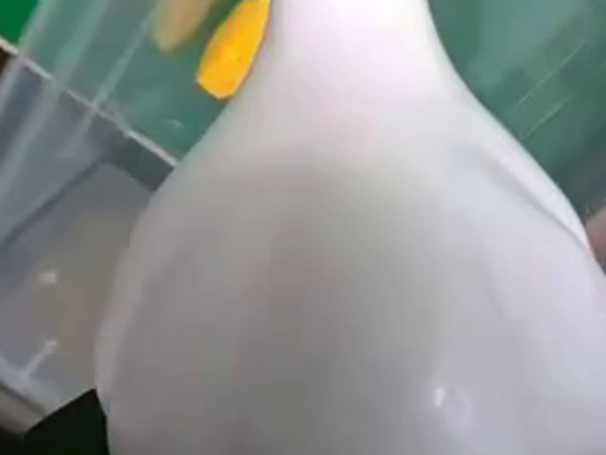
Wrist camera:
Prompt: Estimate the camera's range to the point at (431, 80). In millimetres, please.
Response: approximately 78 mm

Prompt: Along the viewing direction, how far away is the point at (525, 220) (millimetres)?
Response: approximately 73 mm

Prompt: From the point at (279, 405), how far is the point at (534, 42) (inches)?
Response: approximately 10.5 in

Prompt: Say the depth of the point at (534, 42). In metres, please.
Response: approximately 0.298 m

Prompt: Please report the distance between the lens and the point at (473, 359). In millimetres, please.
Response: approximately 67 mm

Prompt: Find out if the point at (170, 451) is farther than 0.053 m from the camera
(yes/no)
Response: yes

